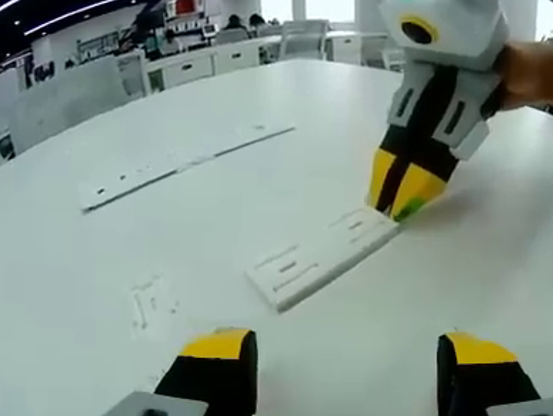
Input: Which is closer: the surface at (314, 342), the surface at (160, 105)?
Output: surface at (314, 342)
Input: In terms of distance to the camera, which is greater: the surface at (250, 165) or the socket holder cover near (316, 254)? It may not be in the frame, in which case answer "skip".
Output: surface at (250, 165)
Input: Compare the depth of the surface at (380, 209) and the surface at (321, 163). Which is farther?
Output: surface at (321, 163)
Input: Verify: the long white socket strip near (183, 162) has smaller depth from the camera than the surface at (223, 297). Reply YES or NO. It may not be in the frame, in which case answer "skip".
Output: NO.
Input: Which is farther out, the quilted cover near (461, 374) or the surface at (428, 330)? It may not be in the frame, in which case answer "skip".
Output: skip
